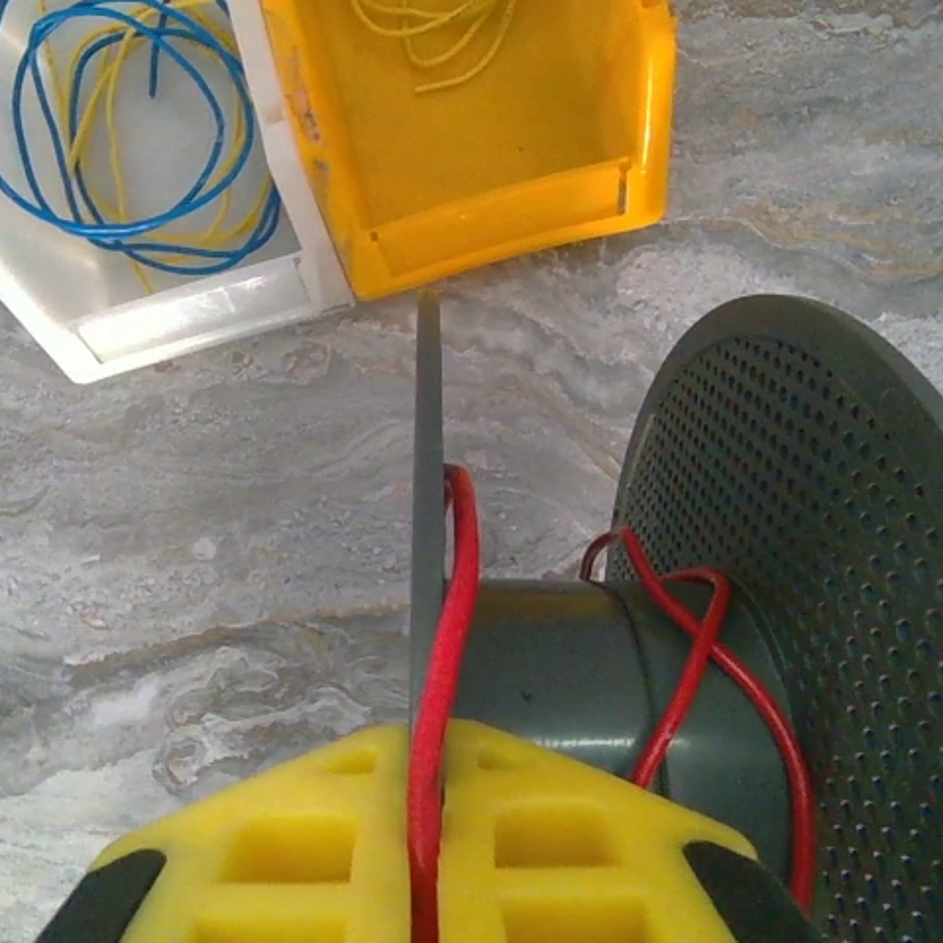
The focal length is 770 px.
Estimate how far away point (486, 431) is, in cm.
32.5
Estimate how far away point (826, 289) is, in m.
0.31
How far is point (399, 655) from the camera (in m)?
0.33
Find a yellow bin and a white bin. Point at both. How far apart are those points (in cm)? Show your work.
Yellow bin: pixel (494, 217), depth ≈ 27.9 cm
White bin: pixel (189, 325), depth ≈ 29.9 cm
Difference across the image ≈ 12.1 cm
Depth difference = 29.9 - 27.9 = 2.0 cm
Straight-line distance = √(difference across the image² + depth difference²) = √(12.1² + 2.0²) = 12.3 cm
